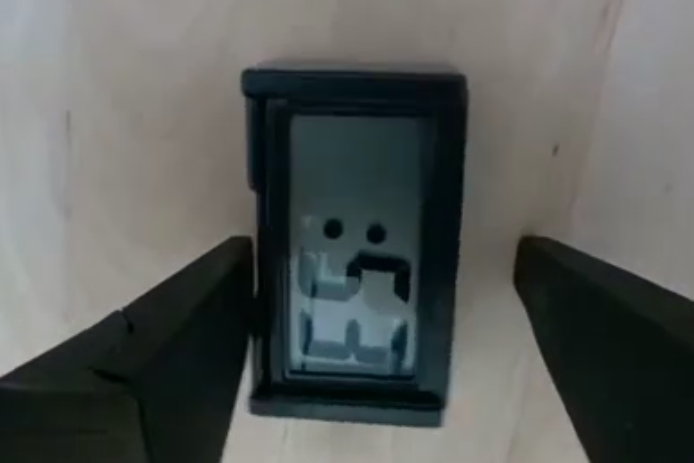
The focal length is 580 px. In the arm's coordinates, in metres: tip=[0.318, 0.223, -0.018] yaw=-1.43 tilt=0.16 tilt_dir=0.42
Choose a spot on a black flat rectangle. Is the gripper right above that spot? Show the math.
Black flat rectangle: pixel (354, 264)
Going straight down, the gripper lands at: (388, 254)
Error right in the picture ≈ -0.006 m
Error up in the picture ≈ 0.006 m
Picture right, in the arm's axes = (cos(yaw), sin(yaw)) = (cos(-1.43), sin(-1.43)) = (0.140, -0.990)
Picture up, in the arm's axes = (-sin(yaw), cos(yaw)) = (0.990, 0.140)
Move = error right * picture right + error up * picture up = -0.006 * (0.140, -0.990) + 0.006 * (0.990, 0.140) = (0.005, 0.007) m
Goal = tip + move = (0.318, 0.223) + (0.005, 0.007) = (0.323, 0.230) m
Distance to move = sqrt(0.005^2 + 0.007^2) = 0.009 m
Lined up (within 0.02 m)? 0.009 < 0.02, so yes
